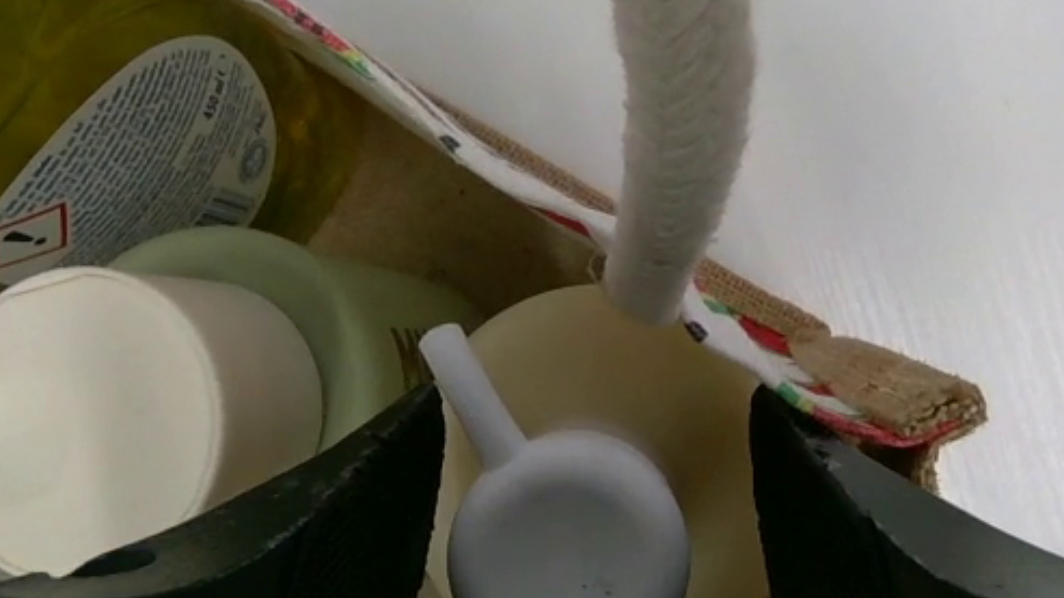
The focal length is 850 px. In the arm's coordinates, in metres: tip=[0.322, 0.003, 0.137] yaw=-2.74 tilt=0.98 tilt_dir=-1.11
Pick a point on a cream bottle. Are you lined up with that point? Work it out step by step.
Cream bottle: pixel (575, 385)
Where the gripper would land if lowered vertically: (598, 396)
Error right in the image: about -0.006 m
Error up in the image: about 0.002 m
Image right, in the arm's axes = (cos(yaw), sin(yaw)) = (cos(-2.74), sin(-2.74)) = (-0.920, -0.391)
Image up, in the arm's axes = (-sin(yaw), cos(yaw)) = (0.391, -0.920)
Move = error right * image right + error up * image up = -0.006 * (-0.920, -0.391) + 0.002 * (0.391, -0.920) = (0.006, 0.001) m
Goal = tip + move = (0.322, 0.003) + (0.006, 0.001) = (0.328, 0.004) m
Length of the move = sqrt(0.006^2 + 0.001^2) = 0.006 m
Lined up (within 0.02 m)? 0.006 < 0.02, so yes
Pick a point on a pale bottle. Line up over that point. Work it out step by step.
Pale bottle: pixel (121, 409)
Where the gripper would land if lowered vertically: (598, 396)
Error right in the image: about -0.069 m
Error up in the image: about -0.001 m
Image right, in the arm's axes = (cos(yaw), sin(yaw)) = (cos(-2.74), sin(-2.74)) = (-0.920, -0.391)
Image up, in the arm's axes = (-sin(yaw), cos(yaw)) = (0.391, -0.920)
Move = error right * image right + error up * image up = -0.069 * (-0.920, -0.391) + (-0.001) * (0.391, -0.920) = (0.063, 0.028) m
Goal = tip + move = (0.322, 0.003) + (0.063, 0.028) = (0.385, 0.031) m
Length of the move = sqrt(0.063^2 + 0.028^2) = 0.069 m
Lined up before moving (within 0.02 m)? 0.069 >= 0.02, so no
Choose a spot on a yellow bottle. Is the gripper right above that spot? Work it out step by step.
Yellow bottle: pixel (11, 42)
Where the gripper would land if lowered vertically: (598, 396)
Error right in the image: about -0.098 m
Error up in the image: about 0.060 m
Image right, in the arm's axes = (cos(yaw), sin(yaw)) = (cos(-2.74), sin(-2.74)) = (-0.920, -0.391)
Image up, in the arm's axes = (-sin(yaw), cos(yaw)) = (0.391, -0.920)
Move = error right * image right + error up * image up = -0.098 * (-0.920, -0.391) + 0.060 * (0.391, -0.920) = (0.114, -0.017) m
Goal = tip + move = (0.322, 0.003) + (0.114, -0.017) = (0.436, -0.014) m
Length of the move = sqrt(0.114^2 + (-0.017)^2) = 0.115 m
Lined up (within 0.02 m)? 0.115 >= 0.02, so no
